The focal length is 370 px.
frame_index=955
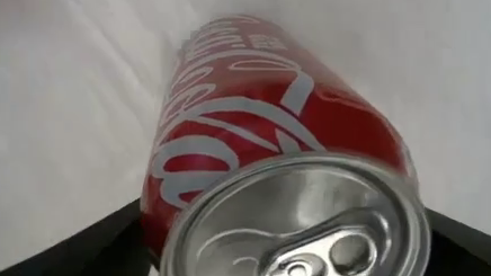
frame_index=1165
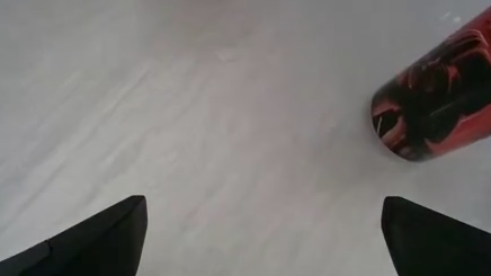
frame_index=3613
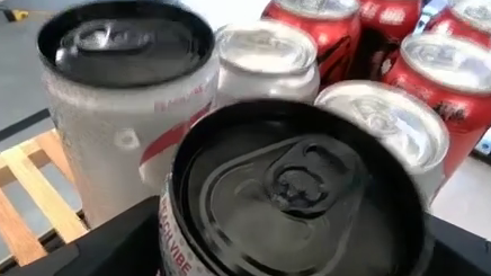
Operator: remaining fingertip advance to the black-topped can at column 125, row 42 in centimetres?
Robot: 1.6 cm
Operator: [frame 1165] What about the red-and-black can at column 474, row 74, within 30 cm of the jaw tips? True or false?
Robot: true
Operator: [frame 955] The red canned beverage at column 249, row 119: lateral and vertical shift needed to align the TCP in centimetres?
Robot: 0.6 cm to the left, 3.5 cm up
